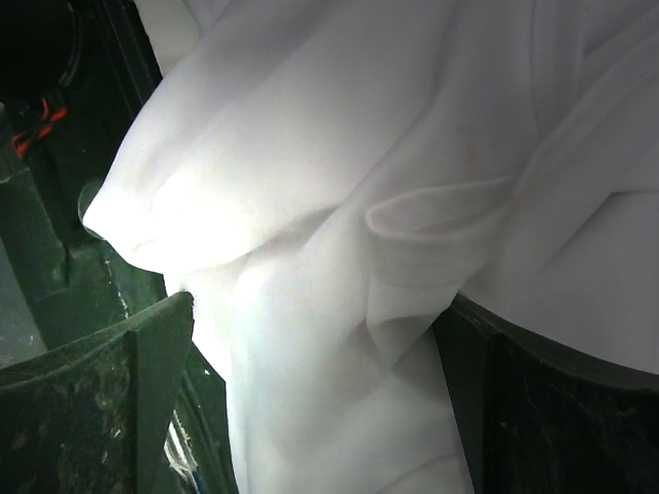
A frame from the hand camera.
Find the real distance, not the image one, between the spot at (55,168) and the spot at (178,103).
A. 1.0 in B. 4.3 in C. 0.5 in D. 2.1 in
B
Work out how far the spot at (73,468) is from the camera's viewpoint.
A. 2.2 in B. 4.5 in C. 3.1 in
C
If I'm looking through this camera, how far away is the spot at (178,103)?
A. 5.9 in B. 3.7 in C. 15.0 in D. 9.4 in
A
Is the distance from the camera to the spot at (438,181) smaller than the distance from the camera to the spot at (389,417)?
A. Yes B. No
A
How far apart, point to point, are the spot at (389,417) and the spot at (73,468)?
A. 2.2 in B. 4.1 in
B
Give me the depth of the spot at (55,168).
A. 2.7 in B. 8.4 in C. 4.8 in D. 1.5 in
B
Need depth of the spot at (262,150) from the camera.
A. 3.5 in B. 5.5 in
B
